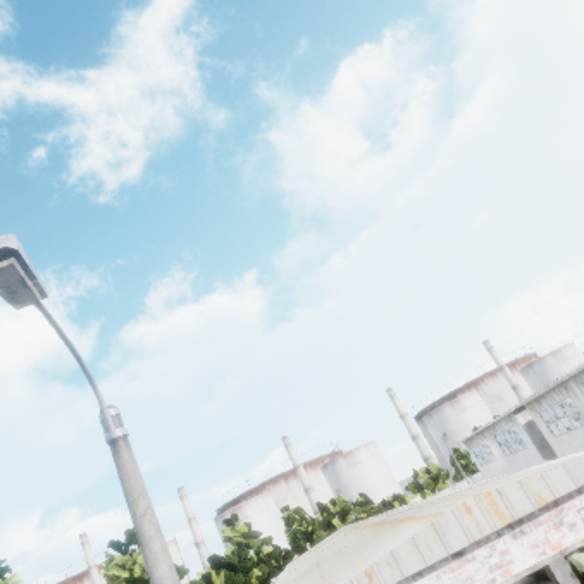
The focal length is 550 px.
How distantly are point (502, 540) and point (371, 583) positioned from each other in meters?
3.04

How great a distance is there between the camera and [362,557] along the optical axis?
14.6 meters

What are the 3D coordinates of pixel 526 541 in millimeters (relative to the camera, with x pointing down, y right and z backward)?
(5452, 5032, -12318)

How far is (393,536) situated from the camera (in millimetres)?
14571

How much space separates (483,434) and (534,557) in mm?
45778

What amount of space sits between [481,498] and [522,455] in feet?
133

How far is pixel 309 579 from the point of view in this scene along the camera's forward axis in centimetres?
1889

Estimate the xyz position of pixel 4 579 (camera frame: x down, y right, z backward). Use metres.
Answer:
(6.09, -6.11, -11.31)

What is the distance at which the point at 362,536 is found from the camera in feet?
73.4

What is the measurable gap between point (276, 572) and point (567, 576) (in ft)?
123

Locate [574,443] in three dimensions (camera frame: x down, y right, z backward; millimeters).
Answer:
(10664, 19545, -39783)

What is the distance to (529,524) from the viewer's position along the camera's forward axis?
490 inches

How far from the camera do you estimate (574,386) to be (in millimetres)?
36707

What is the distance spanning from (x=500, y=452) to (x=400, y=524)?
133 feet

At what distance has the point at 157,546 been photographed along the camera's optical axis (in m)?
6.23

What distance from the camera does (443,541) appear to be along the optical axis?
1211 cm

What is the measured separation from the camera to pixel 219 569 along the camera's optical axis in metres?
40.1
